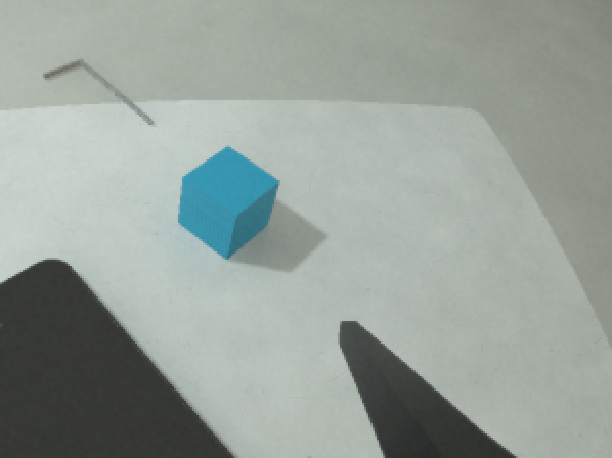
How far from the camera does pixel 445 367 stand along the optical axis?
0.841 feet

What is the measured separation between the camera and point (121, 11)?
0.384 meters

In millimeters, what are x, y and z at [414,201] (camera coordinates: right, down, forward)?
(58, -15, 320)

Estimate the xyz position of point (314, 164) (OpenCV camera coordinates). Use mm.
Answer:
(5, -34, 319)

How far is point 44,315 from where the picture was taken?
214 millimetres

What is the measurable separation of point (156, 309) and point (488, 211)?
193mm

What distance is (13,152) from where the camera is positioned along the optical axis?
0.907ft

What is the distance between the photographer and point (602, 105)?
0.465m

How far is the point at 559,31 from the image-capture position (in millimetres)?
542

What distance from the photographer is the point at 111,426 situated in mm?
194

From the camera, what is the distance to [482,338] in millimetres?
272
